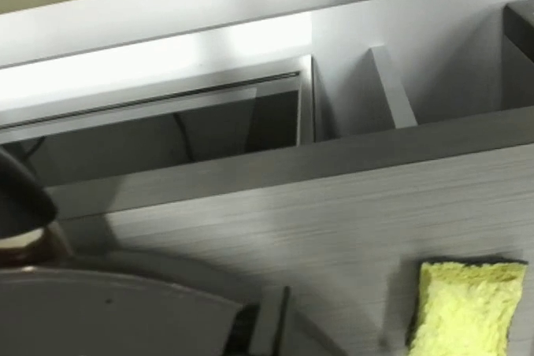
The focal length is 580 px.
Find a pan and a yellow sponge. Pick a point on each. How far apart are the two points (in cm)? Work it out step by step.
Pan: pixel (13, 351), depth ~ 32.0 cm
Yellow sponge: pixel (467, 317), depth ~ 29.3 cm
Offset across the image ~ 24.6 cm
Depth offset = 32.0 - 29.3 = 2.7 cm
Total distance = sqrt(offset across the image**2 + depth offset**2) = sqrt(24.6**2 + 2.7**2) = 24.7 cm
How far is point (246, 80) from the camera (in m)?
0.611
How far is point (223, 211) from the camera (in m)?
0.272
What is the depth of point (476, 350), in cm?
30.4
